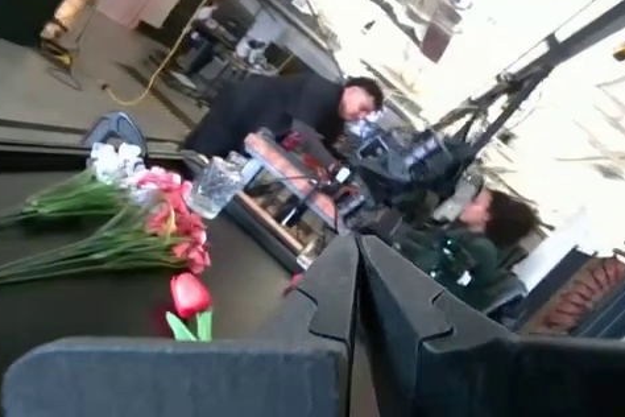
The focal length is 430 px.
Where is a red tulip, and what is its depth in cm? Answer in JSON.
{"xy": [190, 293], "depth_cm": 42.8}
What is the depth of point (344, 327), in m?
0.061
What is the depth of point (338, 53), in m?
5.094
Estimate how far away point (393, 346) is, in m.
0.074
